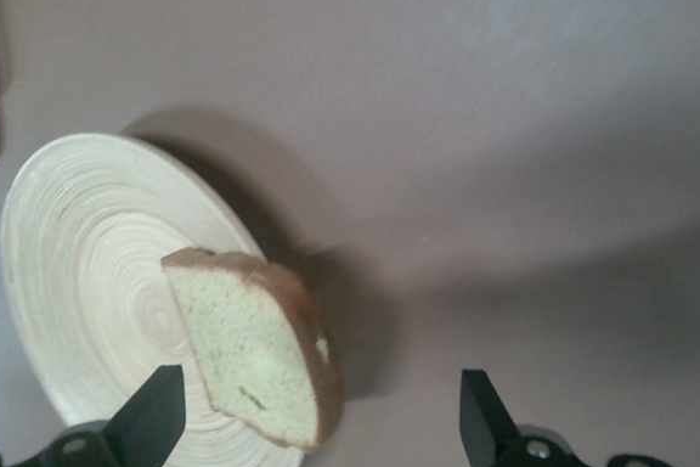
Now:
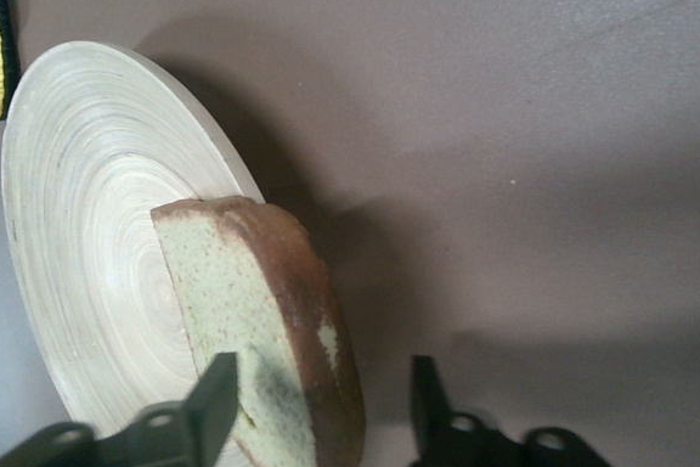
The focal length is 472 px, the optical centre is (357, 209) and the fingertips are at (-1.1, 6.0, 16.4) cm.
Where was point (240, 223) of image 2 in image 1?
[263, 280]
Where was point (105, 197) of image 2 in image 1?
[103, 244]
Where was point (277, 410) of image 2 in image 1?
[287, 394]
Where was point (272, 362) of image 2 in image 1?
[284, 364]
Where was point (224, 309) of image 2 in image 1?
[242, 332]
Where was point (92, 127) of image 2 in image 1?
[95, 191]
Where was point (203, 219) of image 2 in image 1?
[229, 274]
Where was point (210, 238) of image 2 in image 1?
[234, 287]
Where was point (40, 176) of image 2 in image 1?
[40, 228]
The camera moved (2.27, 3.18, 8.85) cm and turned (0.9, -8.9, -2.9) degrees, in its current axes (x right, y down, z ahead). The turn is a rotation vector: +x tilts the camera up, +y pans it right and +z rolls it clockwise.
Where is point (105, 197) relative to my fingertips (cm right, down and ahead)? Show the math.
In image 1: (103, 244)
Lens distortion: small
Corrected for the turn = (103, 244) rotated by (-0.9, 8.9, 2.9) degrees = (189, 239)
Shift in x = 189 - 105 = 84 px
Pixels from centre = 189 - 357 = -168 px
Depth = (focal length · move right - pixels from centre · move ahead) / shift = (472 · 2.27 - (-168) · 8.85) / 84 = (1071.44 - (-1486.8)) / 84 = 2558.24 / 84 = 30.5 cm
Right of the camera ≈ -16.5 cm
Down from the camera ≈ -0.8 cm
From the fingertips = (right, down, depth) - fingertips = (-16.5, -0.8, 30.5) - (-1.1, 6.0, 16.4) = (-15.4, -6.8, 14.1) cm
Between the fingers? no
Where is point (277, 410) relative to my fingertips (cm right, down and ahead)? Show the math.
In image 1: (287, 394)
Lens distortion: small
Corrected for the turn = (287, 394) rotated by (-0.9, 8.9, 2.9) degrees = (351, 398)
Shift in x = 351 - 277 = 74 px
Pixels from centre = 351 - 357 = -6 px
Depth = (focal length · move right - pixels from centre · move ahead) / shift = (472 · 2.27 - (-6) · 8.85) / 74 = (1071.44 - (-53.1)) / 74 = 1124.54 / 74 = 15.2 cm
Right of the camera = (x - centre x) · depth / focal length = (277 - 357) · 15.2 / 472 = -2.6 cm
Down from the camera = (y - centre y) · depth / focal length = (410 - 209) · 15.2 / 472 = 6.5 cm
From the fingertips = (right, down, depth) - fingertips = (-2.6, 6.5, 15.2) - (-1.1, 6.0, 16.4) = (-1.5, 0.5, -1.2) cm
Between the fingers? yes
